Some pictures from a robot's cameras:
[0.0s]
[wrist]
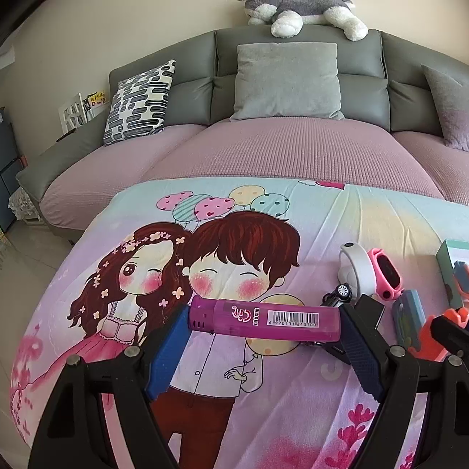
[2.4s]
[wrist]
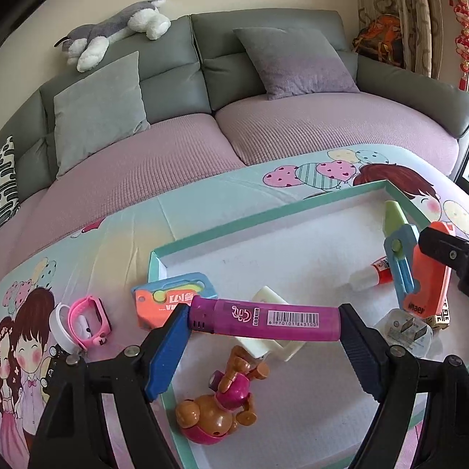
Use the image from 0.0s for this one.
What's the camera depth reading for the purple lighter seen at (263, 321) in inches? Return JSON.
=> {"value_in": 4.1}
